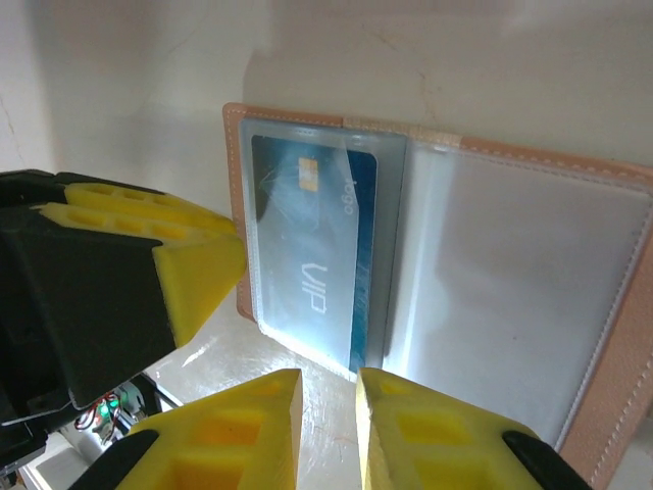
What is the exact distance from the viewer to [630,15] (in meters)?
0.08

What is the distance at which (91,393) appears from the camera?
120 mm

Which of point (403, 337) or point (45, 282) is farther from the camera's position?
point (403, 337)

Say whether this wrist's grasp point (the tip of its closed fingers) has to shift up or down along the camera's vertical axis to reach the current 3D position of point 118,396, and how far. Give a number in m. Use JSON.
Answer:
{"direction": "down", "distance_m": 0.112}

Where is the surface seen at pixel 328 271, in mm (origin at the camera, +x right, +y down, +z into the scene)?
(1, 9, 145)

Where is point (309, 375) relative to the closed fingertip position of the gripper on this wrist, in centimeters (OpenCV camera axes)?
(-0.9, 3.0, 10.2)

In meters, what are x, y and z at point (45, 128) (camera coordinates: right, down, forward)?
(-0.214, -0.090, 0.305)

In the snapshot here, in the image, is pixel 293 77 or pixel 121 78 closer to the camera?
pixel 293 77

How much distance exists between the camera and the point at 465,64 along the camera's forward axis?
107 mm

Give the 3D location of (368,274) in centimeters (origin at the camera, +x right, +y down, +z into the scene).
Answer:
(1.5, 1.0, 13.4)

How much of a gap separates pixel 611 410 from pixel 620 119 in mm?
71

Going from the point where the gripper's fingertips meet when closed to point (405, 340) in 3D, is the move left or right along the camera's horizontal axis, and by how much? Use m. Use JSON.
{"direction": "right", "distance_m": 0.026}

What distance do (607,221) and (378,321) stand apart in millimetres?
74

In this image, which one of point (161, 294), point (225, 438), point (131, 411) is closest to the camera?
point (225, 438)

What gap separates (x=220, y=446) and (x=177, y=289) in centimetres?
7.0

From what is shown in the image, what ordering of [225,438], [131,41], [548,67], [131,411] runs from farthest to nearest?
[131,411]
[131,41]
[548,67]
[225,438]

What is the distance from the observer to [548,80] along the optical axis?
0.316ft

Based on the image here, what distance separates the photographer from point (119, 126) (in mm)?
232

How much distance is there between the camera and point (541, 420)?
11.3cm

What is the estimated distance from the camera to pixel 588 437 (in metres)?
0.10

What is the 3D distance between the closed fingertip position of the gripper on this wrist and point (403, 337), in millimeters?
50

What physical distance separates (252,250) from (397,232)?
77mm

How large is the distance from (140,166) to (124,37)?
0.07 meters

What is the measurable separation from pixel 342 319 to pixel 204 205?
10.0 cm

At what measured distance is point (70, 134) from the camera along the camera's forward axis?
279mm

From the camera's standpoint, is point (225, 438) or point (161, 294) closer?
point (225, 438)

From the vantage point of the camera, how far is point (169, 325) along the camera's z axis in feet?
0.41
